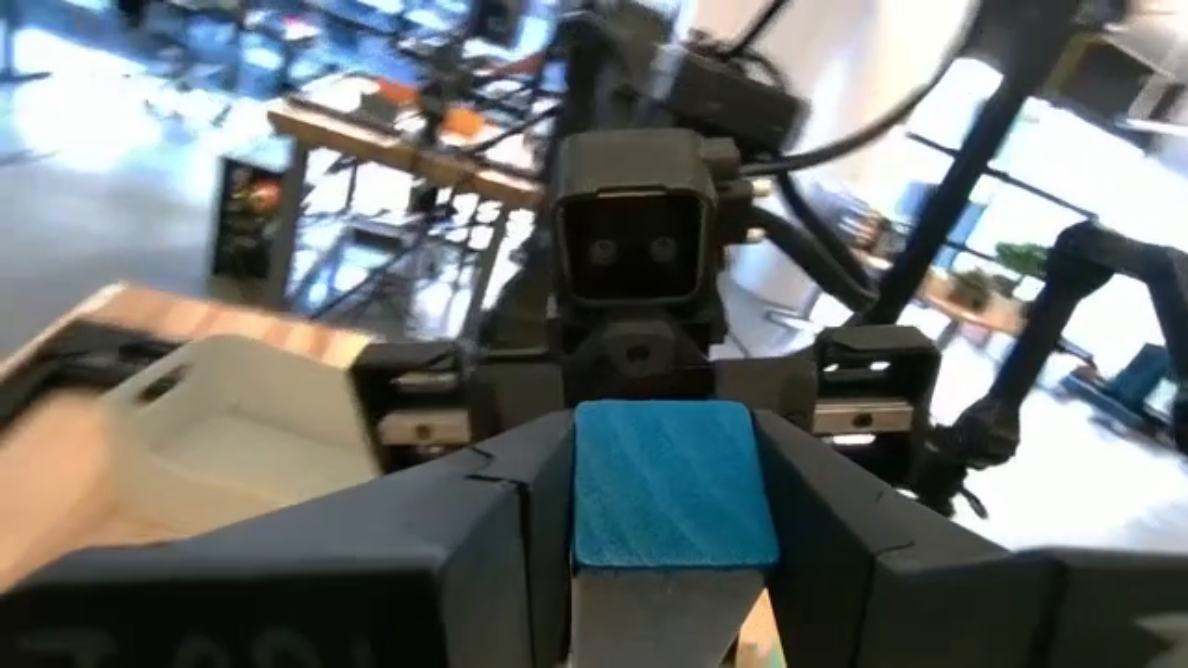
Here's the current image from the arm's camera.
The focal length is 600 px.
The blue block at 671,501 is approximately 2.9 centimetres in width.
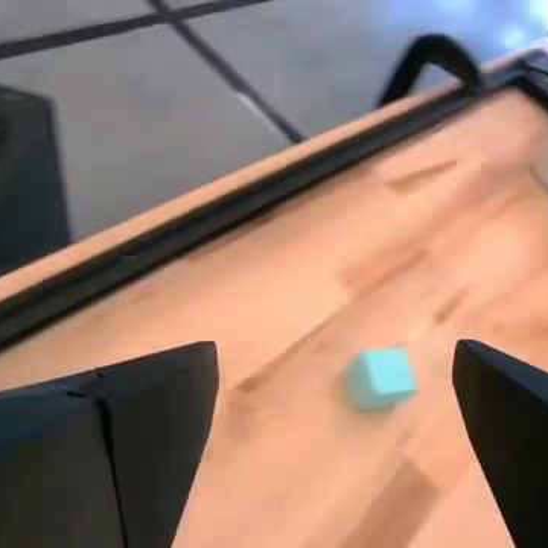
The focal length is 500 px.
The cyan cube at 382,385 is approximately 4.0 centimetres in width.
